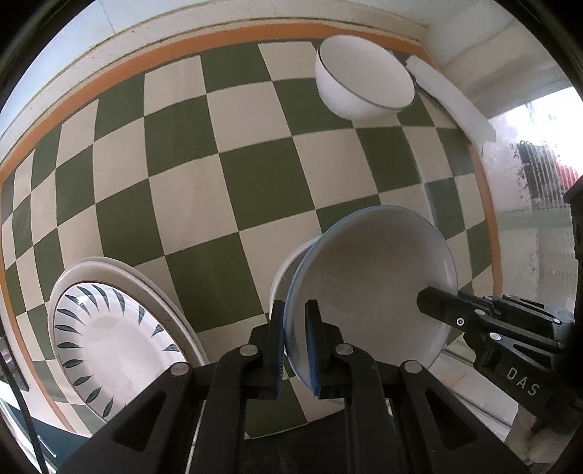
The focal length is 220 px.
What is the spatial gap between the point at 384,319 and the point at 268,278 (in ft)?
0.353

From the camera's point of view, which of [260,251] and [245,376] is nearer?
[245,376]

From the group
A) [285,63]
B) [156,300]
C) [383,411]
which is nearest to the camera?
[383,411]

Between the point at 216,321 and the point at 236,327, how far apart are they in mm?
19

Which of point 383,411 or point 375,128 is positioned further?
point 375,128

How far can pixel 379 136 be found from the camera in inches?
8.83

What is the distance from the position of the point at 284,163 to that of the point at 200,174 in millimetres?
81

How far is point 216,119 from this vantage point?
0.188m

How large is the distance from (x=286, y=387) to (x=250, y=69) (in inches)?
13.99

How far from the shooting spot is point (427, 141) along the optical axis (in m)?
0.240

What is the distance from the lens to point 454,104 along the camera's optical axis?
233 mm

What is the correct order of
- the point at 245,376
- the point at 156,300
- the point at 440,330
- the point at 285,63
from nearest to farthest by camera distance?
the point at 245,376
the point at 440,330
the point at 156,300
the point at 285,63

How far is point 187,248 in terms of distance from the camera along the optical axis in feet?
0.615

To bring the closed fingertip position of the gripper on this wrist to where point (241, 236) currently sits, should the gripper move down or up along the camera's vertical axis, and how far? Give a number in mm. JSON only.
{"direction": "up", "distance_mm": 46}

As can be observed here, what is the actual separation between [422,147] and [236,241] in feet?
0.848

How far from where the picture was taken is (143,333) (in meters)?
0.157

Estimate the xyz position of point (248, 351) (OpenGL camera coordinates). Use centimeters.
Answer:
(-1.7, -3.9, -7.7)

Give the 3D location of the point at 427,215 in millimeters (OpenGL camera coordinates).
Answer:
(164, 41, -239)

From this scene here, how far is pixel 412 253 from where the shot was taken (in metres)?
0.132

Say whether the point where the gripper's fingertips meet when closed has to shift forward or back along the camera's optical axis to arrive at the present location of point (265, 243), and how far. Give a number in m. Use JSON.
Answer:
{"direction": "forward", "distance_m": 0.071}

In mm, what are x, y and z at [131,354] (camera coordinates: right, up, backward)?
(-158, -103, -156)

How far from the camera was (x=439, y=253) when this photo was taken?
0.120m

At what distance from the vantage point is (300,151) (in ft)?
0.677

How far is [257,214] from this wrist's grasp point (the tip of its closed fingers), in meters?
0.101

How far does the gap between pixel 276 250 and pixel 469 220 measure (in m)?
0.288

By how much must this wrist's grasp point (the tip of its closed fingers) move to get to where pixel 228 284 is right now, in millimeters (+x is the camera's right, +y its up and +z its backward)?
(-60, 3, -65)

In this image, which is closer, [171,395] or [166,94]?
[171,395]
